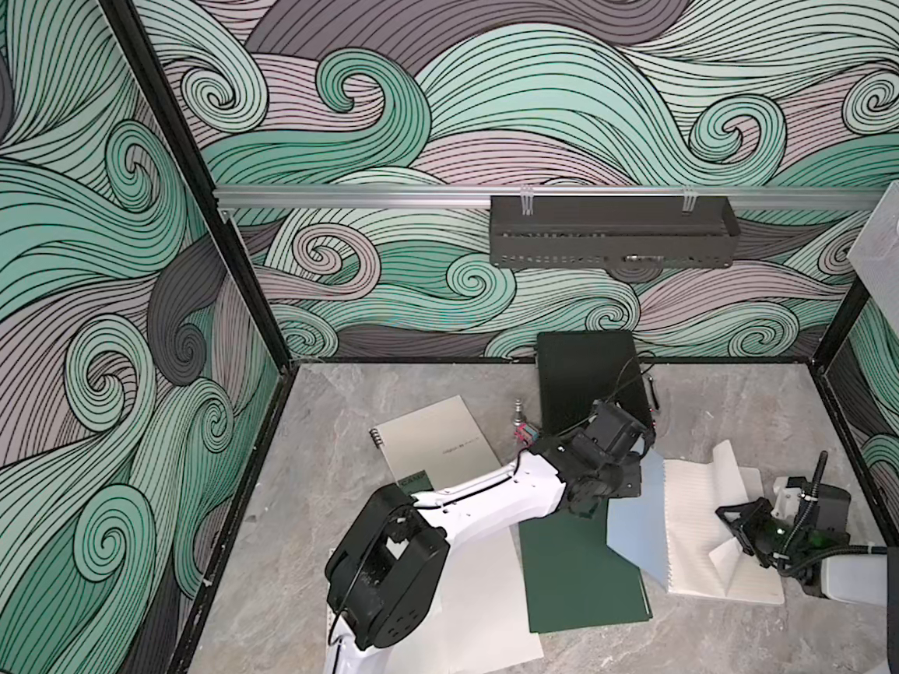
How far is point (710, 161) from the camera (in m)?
0.95
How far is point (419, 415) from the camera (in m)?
1.14
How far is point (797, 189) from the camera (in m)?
0.97
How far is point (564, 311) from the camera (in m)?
1.19
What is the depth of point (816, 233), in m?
1.05
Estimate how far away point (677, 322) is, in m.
1.21
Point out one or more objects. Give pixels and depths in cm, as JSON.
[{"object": "black case", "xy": [577, 369], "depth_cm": 116.6}]
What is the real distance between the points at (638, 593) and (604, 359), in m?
0.49
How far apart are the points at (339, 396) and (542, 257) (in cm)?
50.9
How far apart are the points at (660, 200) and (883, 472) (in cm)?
66.4
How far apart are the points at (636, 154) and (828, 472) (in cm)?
67.0
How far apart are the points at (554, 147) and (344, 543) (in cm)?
70.8
